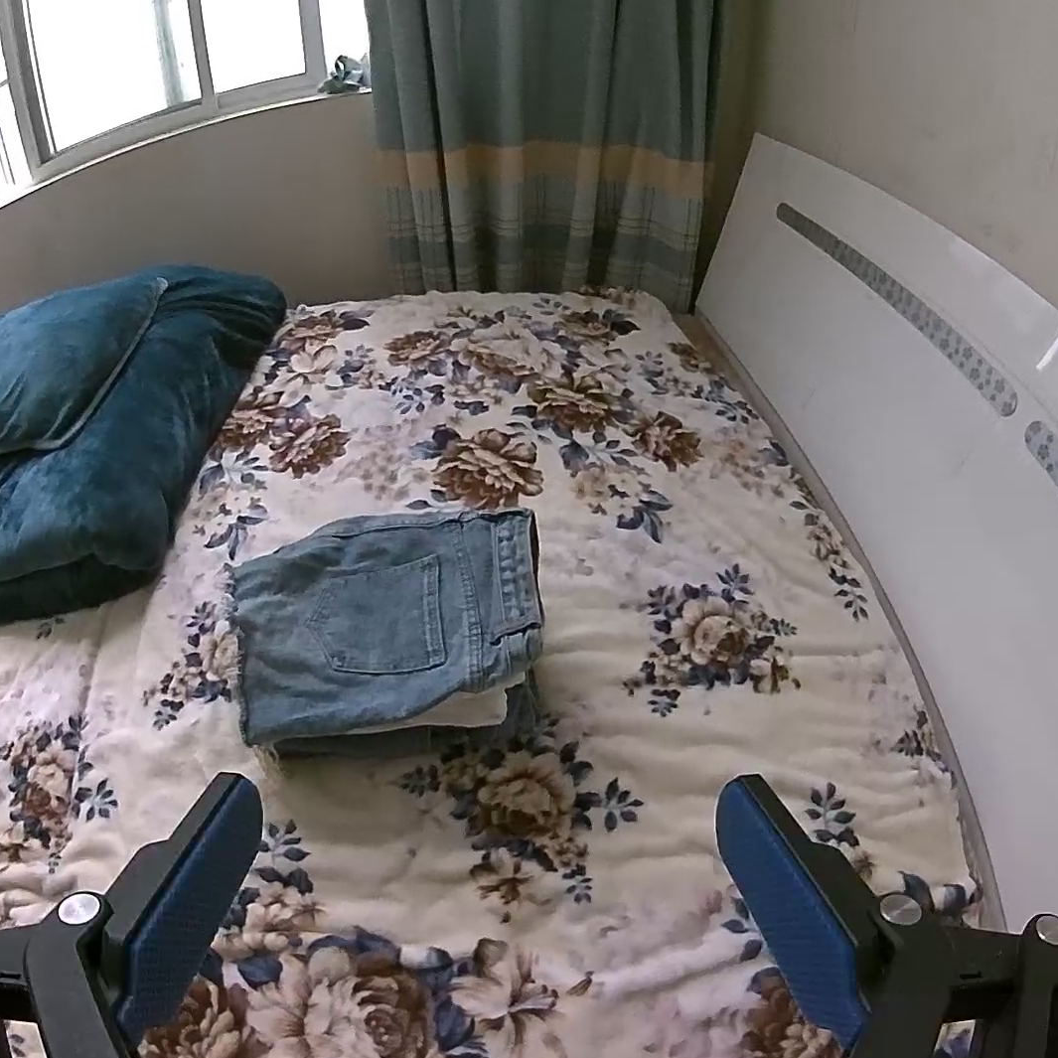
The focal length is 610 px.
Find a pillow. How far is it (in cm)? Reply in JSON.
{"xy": [13, 382], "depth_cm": 76.9}
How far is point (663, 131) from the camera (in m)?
1.028
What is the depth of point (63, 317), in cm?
82.0
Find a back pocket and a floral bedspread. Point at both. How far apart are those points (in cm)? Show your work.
Back pocket: at (377, 620), depth ~ 60.8 cm
Floral bedspread: at (488, 987), depth ~ 48.5 cm
Offset across the image ~ 35.4 cm
Depth offset = 60.8 - 48.5 = 12.3 cm
Straight-line distance = sqrt(offset across the image**2 + depth offset**2) = sqrt(35.4**2 + 12.3**2) = 37.5 cm
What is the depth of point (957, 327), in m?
0.591
